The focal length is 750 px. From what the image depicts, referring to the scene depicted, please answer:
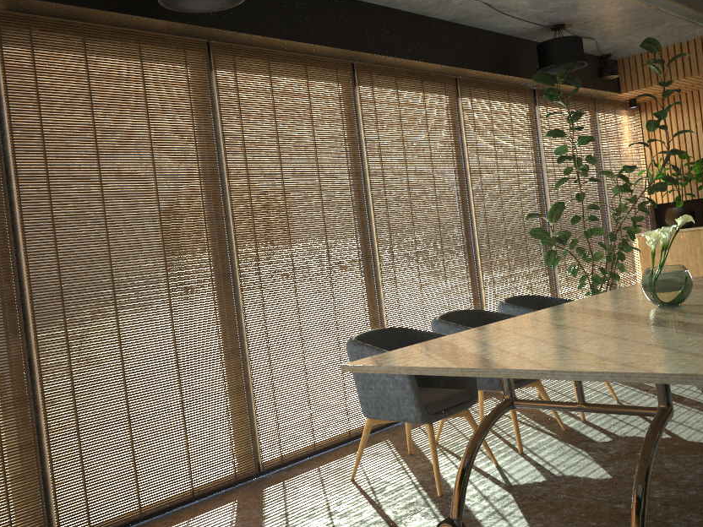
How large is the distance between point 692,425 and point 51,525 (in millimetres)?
4197

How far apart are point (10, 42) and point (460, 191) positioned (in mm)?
4241

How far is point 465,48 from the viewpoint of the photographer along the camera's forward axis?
7024mm

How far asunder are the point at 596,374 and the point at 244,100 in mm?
3470

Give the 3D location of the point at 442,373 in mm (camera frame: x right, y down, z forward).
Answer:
(407, 493, 3358)

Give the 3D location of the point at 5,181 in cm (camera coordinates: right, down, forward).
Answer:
(-191, -46, 416)

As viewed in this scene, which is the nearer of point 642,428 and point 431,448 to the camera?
point 431,448

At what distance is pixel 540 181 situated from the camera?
27.2 feet

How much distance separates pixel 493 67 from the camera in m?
7.35

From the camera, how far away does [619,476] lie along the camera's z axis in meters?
4.37

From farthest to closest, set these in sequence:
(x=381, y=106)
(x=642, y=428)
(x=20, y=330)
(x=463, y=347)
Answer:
1. (x=381, y=106)
2. (x=642, y=428)
3. (x=20, y=330)
4. (x=463, y=347)

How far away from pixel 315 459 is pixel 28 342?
2266 millimetres

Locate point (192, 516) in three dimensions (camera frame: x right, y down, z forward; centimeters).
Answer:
(-97, 154, 461)

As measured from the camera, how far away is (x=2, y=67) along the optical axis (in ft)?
13.8

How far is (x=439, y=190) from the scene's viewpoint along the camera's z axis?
697cm

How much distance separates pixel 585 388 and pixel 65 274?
462cm

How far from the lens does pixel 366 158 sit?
6.28 metres

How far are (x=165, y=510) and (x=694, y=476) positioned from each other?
317 centimetres

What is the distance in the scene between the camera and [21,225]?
4.21 m

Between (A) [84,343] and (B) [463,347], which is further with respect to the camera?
(A) [84,343]

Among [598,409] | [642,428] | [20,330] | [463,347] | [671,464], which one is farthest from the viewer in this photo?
[642,428]

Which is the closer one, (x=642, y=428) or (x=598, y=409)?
(x=598, y=409)

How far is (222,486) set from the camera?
503cm
